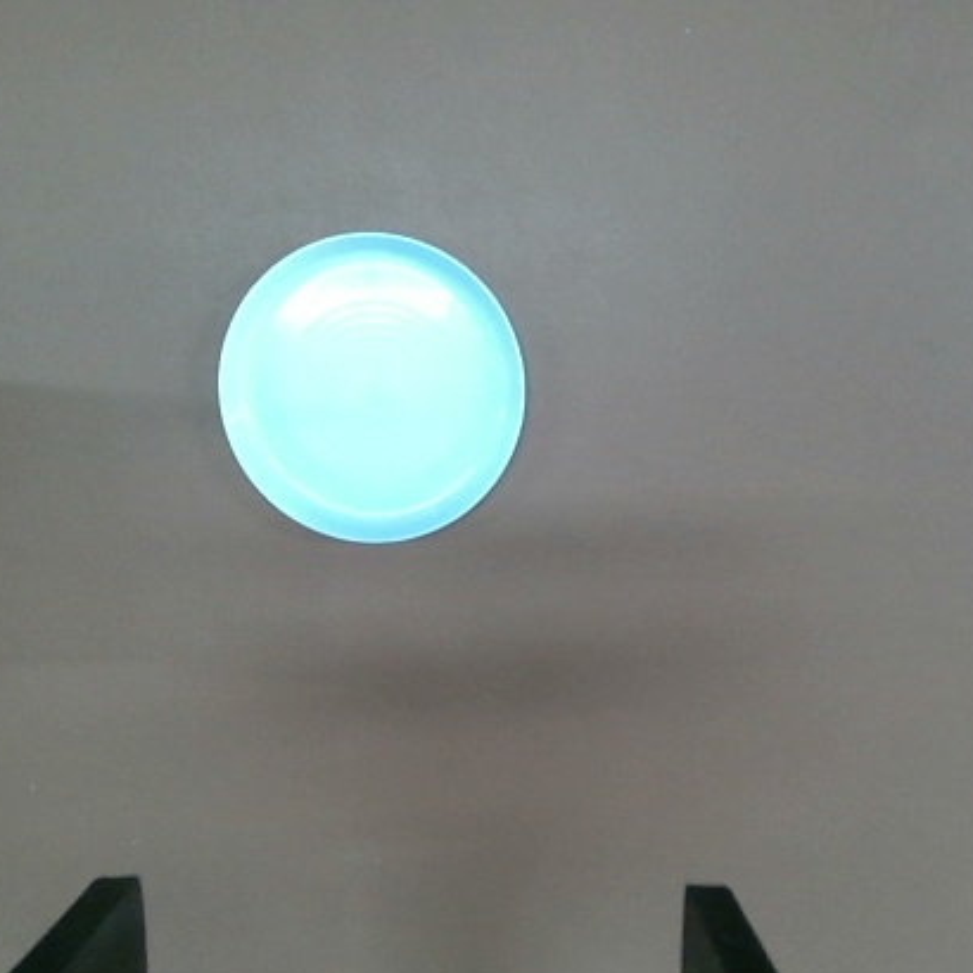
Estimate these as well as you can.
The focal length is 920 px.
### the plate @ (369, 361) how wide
About 0.185m.

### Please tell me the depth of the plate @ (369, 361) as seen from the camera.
0.567m.

